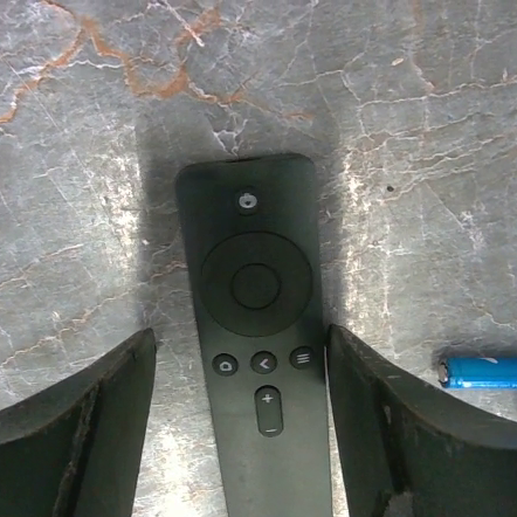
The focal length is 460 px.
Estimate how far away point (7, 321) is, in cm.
14.9
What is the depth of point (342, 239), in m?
0.140
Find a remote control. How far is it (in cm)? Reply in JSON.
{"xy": [248, 211], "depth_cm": 12.3}
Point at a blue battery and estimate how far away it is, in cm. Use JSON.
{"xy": [469, 367], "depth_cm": 14.9}
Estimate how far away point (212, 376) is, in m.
0.146
